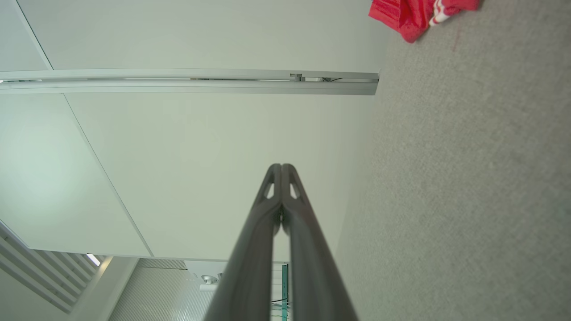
What's the distance to the point at 138,50 from the camera position?
Options: 5in | 24in | 11in | 2in
=> 24in
How far away does the point at 61,102 sit from the point where this was shot?
Options: 28in | 52in
=> 28in
Now find how far the point at 360,296 is from the point at 44,31.
Options: 76in | 41in
=> 41in
If you measured from the camera, would the point at 44,31 or the point at 360,296 be closer?
Options: the point at 360,296 | the point at 44,31
=> the point at 360,296
